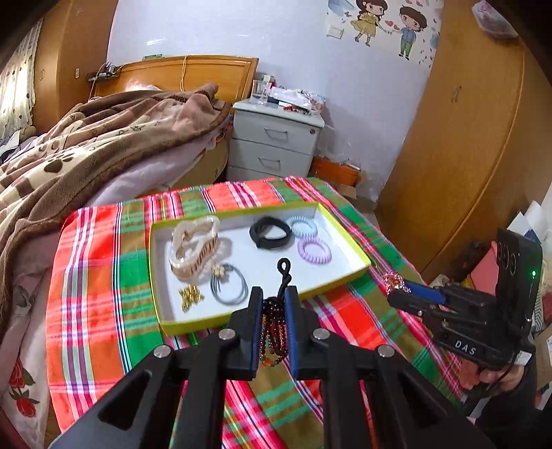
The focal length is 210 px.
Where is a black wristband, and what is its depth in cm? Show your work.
Position in the image: (259, 226)
Opposite edges: (260, 218), (280, 247)
Size in pixels = sqrt((280 - 260)**2 + (247 - 218)**2) = 35 px
Real size ~ 5.5 cm
Depth = focal length * real size / size in pixels = 210 * 5.5 / 35 = 33.0 cm
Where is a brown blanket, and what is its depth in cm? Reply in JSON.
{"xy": [106, 134], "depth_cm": 60.9}
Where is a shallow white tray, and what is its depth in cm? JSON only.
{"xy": [236, 248], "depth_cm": 29.4}
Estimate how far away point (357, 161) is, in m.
1.30
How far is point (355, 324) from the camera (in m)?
0.24
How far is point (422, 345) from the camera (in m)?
0.23
